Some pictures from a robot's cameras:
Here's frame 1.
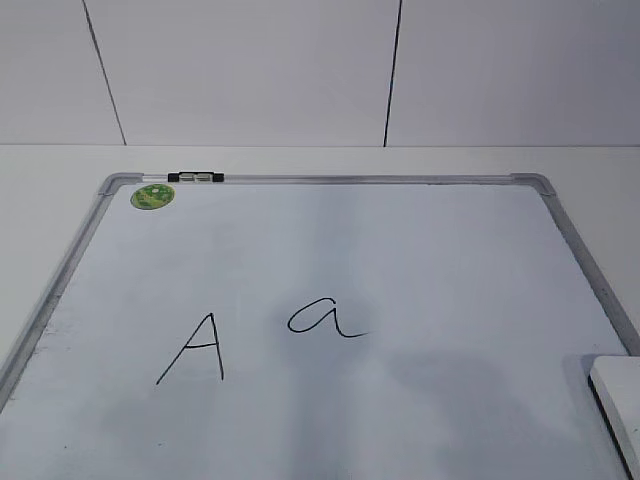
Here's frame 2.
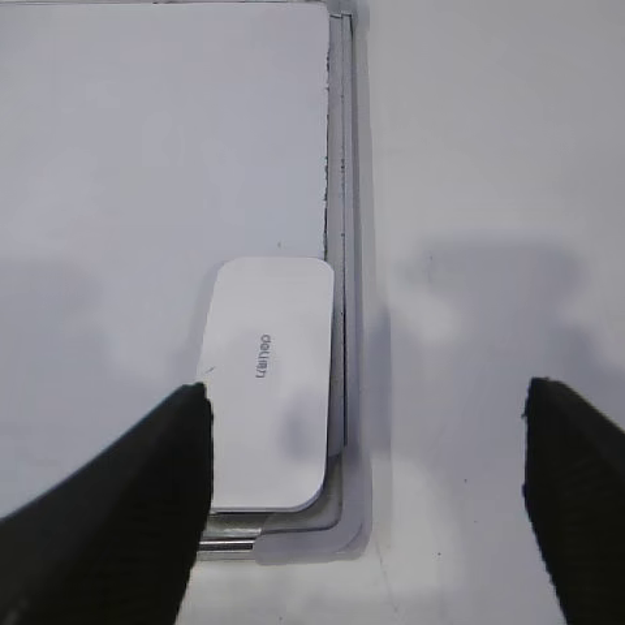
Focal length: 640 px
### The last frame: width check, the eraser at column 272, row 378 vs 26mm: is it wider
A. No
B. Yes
B

